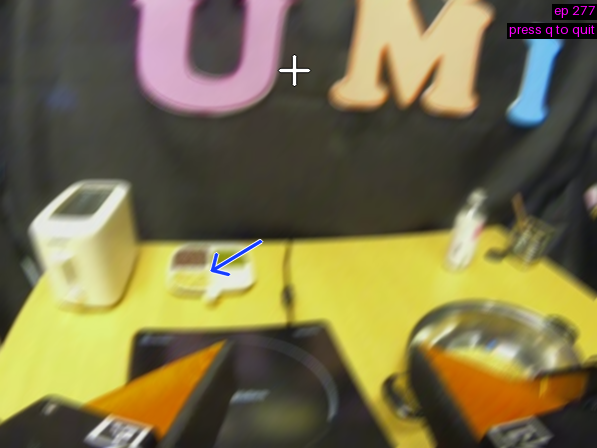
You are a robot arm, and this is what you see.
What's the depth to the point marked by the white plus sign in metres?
Maybe 0.568m.
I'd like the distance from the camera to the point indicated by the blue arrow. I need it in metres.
Somewhere near 0.624m.
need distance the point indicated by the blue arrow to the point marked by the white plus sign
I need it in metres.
Straight line: 0.439m.
